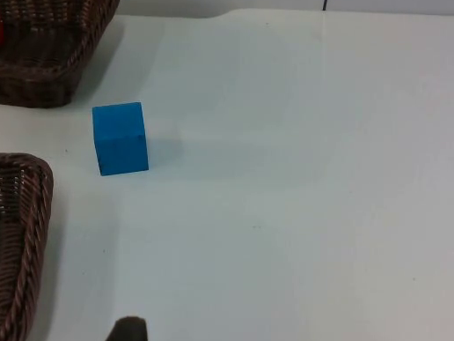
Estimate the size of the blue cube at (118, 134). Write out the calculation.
True size ~ 6.8 cm
Opposite edges: (115, 104), (124, 173)
Size in pixels = sqrt((124 - 115)**2 + (173 - 104)**2) = 70 px
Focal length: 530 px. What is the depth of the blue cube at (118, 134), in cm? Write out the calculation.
Depth = focal length * true size / size in pixels = 530 * 6.8 / 70 = 51.5 cm
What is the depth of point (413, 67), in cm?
62.9
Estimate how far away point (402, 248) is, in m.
0.47
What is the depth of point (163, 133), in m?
0.57
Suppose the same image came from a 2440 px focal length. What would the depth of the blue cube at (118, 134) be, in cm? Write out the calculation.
Depth = focal length * true size / size in pixels = 2440 * 6.8 / 70 = 237.0 cm
